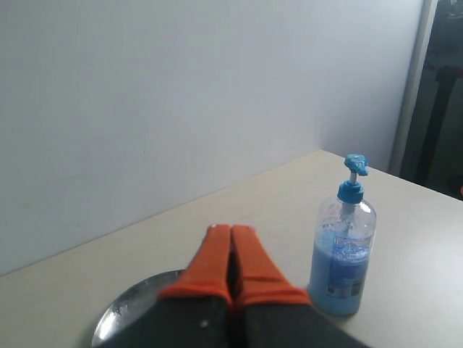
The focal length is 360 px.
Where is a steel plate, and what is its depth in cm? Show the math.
Position in the image: (129, 310)
Endpoints: (92, 335), (175, 269)
Apparent span = sqrt((175 - 92)^2 + (335 - 269)^2) = 106 px
Real span: about 16.7 cm
Distance = focal length * real span / apparent span = 360 * 16.7 / 106 = 56.7 cm
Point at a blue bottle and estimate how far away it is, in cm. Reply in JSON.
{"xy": [341, 249], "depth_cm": 52.0}
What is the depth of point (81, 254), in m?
0.70
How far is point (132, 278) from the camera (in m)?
0.64
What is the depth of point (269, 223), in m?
0.79
